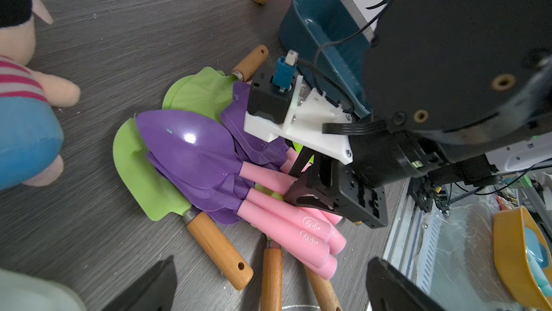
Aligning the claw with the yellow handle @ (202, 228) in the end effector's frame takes 6.2 cm to the left and 6.2 cm down.
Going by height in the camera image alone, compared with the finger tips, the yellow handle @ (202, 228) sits higher.
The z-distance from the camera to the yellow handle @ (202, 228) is 20.0 cm.
